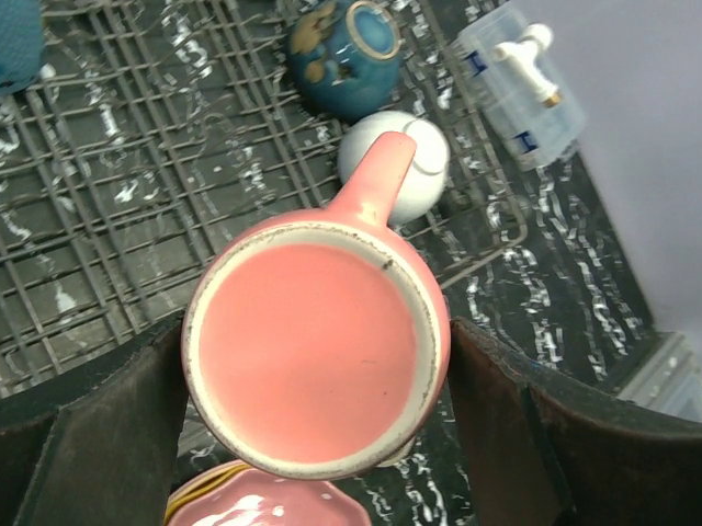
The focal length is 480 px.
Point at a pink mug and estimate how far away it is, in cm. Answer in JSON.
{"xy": [315, 331], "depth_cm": 10.5}
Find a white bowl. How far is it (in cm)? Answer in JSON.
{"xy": [425, 180], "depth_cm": 44.9}
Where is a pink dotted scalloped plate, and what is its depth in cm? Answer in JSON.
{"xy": [263, 499], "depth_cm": 33.7}
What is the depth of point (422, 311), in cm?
10.4
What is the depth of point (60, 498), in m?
0.07
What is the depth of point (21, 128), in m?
0.34
